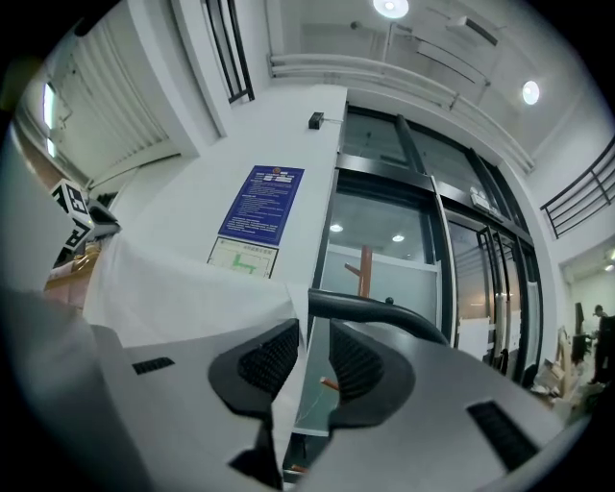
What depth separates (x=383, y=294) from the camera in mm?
852

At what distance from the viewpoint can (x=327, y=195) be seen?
66.4 cm

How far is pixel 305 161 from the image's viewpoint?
2.484 ft

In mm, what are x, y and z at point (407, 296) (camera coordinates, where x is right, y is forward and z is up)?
(650, 848, -324)

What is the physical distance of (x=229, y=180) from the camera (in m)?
0.73

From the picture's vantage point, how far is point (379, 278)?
2.921ft

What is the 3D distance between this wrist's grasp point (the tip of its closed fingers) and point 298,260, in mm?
444

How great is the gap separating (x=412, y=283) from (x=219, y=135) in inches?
77.46

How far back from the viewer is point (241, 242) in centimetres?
57.6

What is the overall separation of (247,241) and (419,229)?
4.335 ft

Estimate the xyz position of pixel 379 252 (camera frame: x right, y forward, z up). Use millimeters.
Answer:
(495, 1006, -28)

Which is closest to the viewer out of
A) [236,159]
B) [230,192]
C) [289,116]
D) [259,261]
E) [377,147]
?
[259,261]

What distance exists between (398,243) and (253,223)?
3.383 feet

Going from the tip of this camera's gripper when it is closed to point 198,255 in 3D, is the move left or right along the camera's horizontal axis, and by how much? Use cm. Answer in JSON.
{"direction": "left", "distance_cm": 50.5}

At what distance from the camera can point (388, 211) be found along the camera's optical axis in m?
1.15

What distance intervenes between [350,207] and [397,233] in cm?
44.4

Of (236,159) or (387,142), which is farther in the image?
(387,142)

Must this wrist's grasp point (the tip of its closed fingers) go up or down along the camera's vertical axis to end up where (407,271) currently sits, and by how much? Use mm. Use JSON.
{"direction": "down", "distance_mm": 110}

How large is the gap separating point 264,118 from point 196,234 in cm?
121.4

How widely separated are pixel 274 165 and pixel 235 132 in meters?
0.73

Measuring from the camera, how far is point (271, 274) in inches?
20.81

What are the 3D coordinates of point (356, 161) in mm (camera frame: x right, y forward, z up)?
(395, 1121, 751)

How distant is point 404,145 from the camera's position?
160.7 cm

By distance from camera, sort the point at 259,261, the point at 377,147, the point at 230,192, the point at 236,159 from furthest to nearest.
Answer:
the point at 377,147
the point at 236,159
the point at 230,192
the point at 259,261

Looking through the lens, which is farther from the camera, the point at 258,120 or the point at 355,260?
the point at 258,120

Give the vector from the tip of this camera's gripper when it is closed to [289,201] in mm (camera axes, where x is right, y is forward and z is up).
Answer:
(-93, 541, 270)
